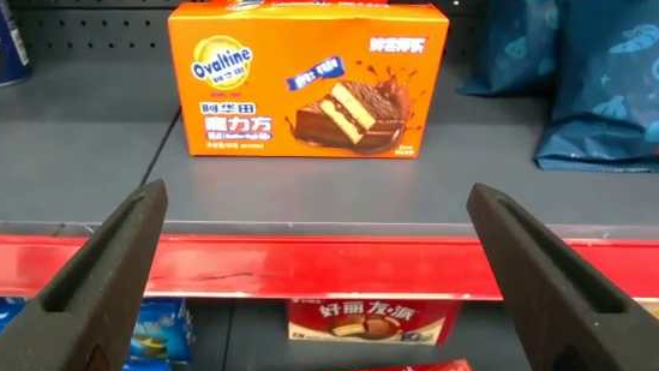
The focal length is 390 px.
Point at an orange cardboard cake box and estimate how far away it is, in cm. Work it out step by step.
Pixel: (306, 79)
Edges: (177, 77), (435, 81)
Apparent size = √((435 - 177)² + (81 - 77)²) = 258 px
True size ≈ 18.8 cm
Distance from the camera = focal length · true size / apparent size = 390 · 18.8 / 258 = 28.4 cm
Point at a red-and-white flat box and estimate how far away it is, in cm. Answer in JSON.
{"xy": [372, 321], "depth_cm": 65.4}
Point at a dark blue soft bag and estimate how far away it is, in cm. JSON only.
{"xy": [605, 73], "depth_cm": 29.7}
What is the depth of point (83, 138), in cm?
34.7
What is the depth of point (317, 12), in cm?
27.0
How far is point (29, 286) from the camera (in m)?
0.266
